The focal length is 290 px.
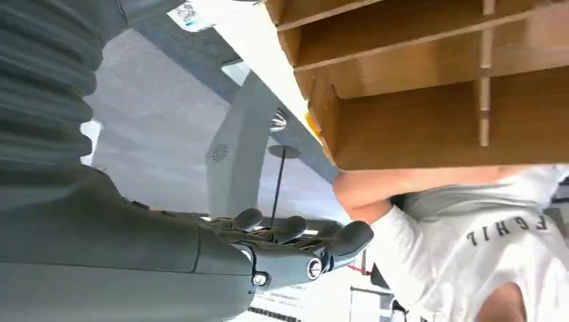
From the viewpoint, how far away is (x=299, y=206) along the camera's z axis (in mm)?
4755

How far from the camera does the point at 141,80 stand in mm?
1827

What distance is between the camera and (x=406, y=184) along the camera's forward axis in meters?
0.499

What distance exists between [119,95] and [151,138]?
2.592 feet

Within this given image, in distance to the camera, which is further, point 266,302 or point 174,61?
point 266,302

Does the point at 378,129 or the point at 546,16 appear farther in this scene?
the point at 378,129

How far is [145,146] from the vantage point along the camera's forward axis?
10.062 ft

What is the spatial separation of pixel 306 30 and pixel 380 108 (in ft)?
0.261

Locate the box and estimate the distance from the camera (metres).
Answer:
(430, 86), 0.204 metres

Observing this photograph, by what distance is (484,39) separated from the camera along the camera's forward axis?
13.2 centimetres

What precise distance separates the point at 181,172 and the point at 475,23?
13.074 feet

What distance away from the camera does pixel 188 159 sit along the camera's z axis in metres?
3.253

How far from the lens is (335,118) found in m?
0.227

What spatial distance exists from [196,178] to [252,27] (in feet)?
12.958

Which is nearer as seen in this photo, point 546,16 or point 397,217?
point 546,16

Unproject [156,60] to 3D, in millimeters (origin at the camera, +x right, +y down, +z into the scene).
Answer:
(-717, -575, 1613)

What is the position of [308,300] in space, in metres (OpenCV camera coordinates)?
(0.407, 2.404, 5.031)

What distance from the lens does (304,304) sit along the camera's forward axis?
198.03 inches
